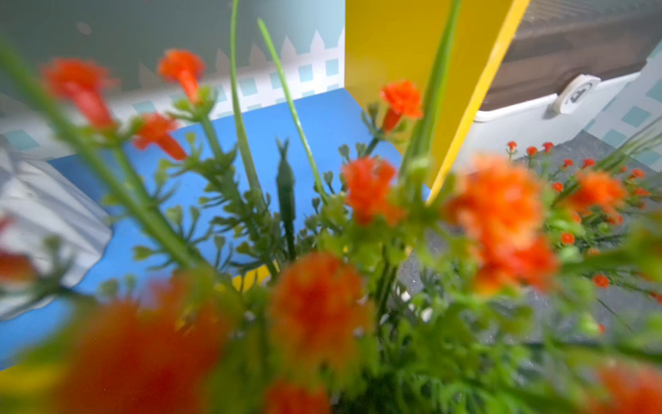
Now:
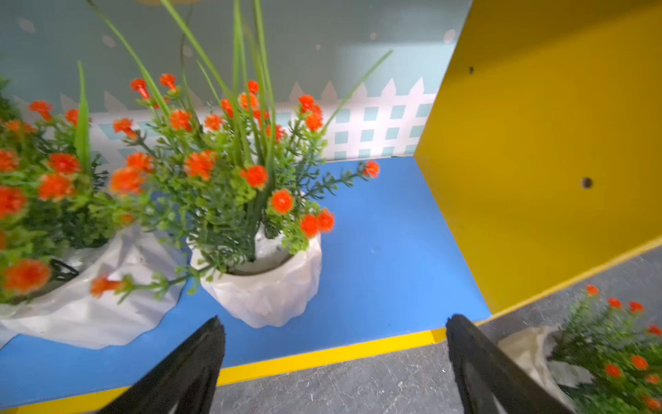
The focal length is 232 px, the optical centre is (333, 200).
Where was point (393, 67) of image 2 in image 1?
[314, 17]
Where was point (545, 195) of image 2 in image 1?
[437, 36]
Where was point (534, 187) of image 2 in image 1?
[428, 35]
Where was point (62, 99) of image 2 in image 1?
out of view
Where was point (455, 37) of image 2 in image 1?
out of view
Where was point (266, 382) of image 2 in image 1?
hidden
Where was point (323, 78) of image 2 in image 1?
[245, 39]
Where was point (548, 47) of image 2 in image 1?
out of view
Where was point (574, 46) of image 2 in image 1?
out of view
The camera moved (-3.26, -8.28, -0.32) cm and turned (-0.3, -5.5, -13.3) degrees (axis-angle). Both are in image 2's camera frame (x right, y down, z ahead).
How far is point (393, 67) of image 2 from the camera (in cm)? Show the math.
Same point in image 1: (314, 17)
Lens distortion: small, but non-square pixels can throw off triangulation
Estimated depth ≈ 42.6 cm
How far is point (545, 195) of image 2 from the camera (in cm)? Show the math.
Same point in image 1: (437, 36)
Lens distortion: small, but non-square pixels can throw off triangulation
Estimated depth ≈ 15.4 cm
